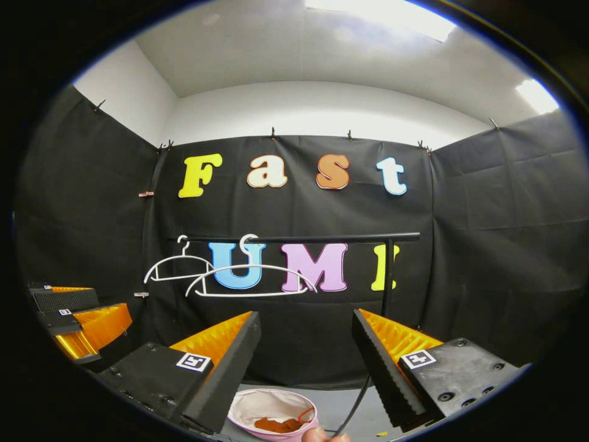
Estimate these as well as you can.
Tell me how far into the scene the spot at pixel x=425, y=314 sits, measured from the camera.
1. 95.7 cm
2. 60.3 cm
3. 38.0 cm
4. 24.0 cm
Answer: 1. 95.7 cm
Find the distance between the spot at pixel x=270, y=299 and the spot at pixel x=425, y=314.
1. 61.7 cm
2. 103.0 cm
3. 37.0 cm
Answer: 2. 103.0 cm
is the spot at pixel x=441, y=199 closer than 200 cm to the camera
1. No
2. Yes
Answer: 2. Yes
